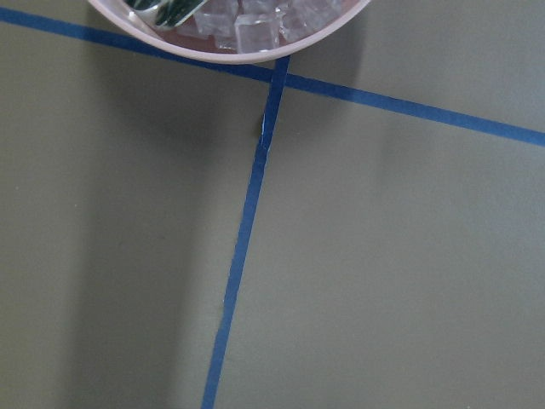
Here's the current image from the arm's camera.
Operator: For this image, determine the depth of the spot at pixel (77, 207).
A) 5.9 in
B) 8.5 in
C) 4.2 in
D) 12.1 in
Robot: D
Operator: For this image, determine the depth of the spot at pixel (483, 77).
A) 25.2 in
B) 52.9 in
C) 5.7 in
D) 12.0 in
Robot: D
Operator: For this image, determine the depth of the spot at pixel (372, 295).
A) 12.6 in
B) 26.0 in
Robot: A
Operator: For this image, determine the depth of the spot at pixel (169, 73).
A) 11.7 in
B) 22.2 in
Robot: A
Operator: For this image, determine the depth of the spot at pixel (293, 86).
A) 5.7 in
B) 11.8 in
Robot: B
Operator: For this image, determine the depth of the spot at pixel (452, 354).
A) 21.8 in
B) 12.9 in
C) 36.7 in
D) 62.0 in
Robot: B
